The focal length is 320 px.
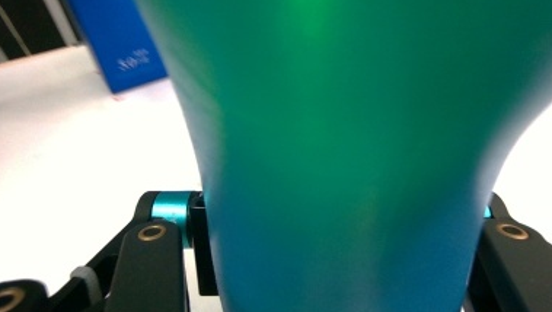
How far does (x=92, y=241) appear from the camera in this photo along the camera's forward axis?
8.19 inches

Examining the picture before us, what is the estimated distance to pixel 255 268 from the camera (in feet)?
0.207

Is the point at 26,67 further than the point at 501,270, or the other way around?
the point at 26,67

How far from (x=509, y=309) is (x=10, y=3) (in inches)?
79.60

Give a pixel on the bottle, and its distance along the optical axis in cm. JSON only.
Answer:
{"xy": [348, 162], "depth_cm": 4.7}

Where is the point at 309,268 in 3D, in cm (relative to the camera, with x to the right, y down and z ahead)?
(0.6, 2.0, 5.7)

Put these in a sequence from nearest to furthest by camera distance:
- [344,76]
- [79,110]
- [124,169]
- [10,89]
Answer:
1. [344,76]
2. [124,169]
3. [79,110]
4. [10,89]

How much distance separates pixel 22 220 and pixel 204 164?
0.239 meters

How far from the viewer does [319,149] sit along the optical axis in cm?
4.6

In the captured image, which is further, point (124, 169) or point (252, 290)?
point (124, 169)

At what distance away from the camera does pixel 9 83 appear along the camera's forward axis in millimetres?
410

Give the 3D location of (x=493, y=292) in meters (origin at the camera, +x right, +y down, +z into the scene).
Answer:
(0.047, 0.029, 0.067)

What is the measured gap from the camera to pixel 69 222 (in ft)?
0.727

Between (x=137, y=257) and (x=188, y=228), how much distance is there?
22mm

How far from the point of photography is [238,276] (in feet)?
0.223

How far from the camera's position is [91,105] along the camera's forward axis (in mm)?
349

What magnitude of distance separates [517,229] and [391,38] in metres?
0.061

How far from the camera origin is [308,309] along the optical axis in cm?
6.2
